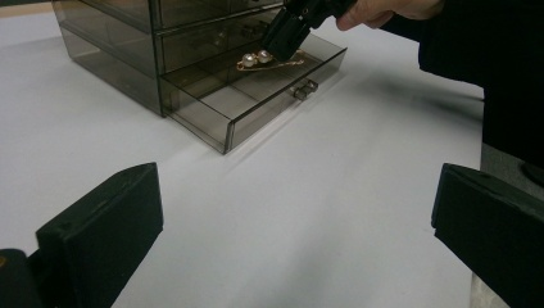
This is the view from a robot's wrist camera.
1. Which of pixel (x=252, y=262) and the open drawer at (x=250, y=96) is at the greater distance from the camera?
open drawer at (x=250, y=96)
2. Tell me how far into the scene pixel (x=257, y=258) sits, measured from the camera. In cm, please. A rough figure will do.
16
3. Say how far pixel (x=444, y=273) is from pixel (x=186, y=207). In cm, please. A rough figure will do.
17
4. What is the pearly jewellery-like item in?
The open drawer
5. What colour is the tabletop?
White
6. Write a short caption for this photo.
Reaching into a see-through drawer unit
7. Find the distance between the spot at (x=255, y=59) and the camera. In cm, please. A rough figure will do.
26
